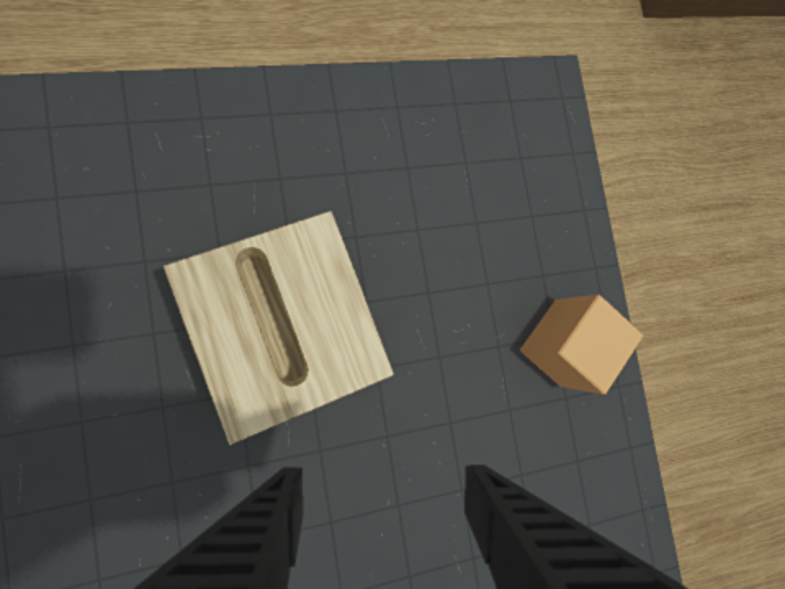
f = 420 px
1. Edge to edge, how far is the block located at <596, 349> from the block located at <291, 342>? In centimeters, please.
11.4 cm
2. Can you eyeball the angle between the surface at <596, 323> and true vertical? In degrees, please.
90 degrees
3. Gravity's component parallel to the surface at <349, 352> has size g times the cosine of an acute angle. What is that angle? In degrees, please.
90 degrees
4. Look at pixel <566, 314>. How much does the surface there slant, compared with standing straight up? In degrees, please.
0 degrees
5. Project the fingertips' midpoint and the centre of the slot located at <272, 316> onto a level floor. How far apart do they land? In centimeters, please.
6.9 cm
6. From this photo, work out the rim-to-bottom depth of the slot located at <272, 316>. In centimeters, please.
3.3 cm
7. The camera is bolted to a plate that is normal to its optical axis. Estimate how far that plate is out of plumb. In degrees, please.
74 degrees
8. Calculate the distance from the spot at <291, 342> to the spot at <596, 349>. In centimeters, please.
20.9 cm
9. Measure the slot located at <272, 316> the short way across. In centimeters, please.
2.0 cm
